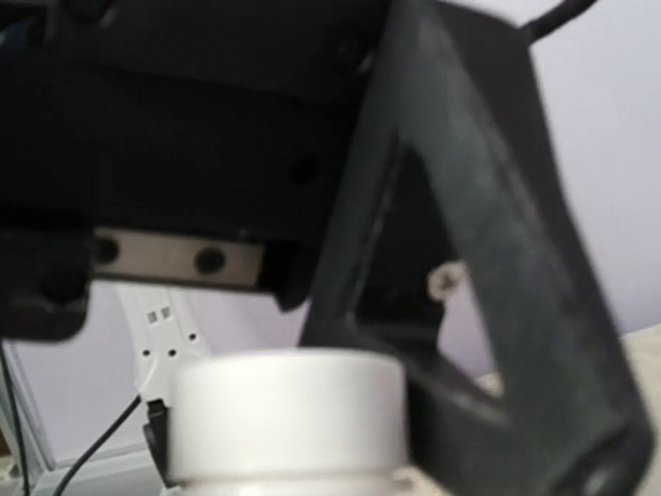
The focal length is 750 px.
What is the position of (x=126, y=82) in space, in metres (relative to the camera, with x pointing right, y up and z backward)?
(-0.031, 0.025, -0.111)

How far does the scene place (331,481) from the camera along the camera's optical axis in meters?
0.079

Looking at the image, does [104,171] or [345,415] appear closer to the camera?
[345,415]

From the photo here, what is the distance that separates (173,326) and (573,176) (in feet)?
1.533

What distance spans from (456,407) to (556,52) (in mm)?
726

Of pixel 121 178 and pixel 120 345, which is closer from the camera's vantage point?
pixel 121 178

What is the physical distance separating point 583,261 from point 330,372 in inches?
1.19

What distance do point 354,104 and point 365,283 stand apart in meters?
0.029

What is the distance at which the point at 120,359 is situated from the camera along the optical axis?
78.2 centimetres

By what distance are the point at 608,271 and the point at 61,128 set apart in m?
0.778

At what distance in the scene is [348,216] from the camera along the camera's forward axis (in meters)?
0.122

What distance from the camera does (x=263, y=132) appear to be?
0.124m

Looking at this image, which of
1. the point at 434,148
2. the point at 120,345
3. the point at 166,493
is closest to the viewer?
the point at 434,148

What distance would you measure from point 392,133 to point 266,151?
0.026m

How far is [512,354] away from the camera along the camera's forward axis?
0.254 ft

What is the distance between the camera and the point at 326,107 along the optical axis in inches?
4.95

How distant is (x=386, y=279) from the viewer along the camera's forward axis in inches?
4.64

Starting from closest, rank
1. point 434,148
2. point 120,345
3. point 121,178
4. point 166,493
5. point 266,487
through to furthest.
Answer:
point 266,487
point 434,148
point 121,178
point 166,493
point 120,345

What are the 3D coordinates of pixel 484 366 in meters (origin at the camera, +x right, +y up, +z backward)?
(0.167, -0.128, -0.806)

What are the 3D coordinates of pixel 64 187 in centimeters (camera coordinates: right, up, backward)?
(-4.2, 1.0, -11.5)

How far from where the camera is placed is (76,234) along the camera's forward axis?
0.371 ft

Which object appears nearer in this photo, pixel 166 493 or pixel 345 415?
pixel 345 415

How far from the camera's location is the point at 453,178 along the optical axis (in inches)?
3.65
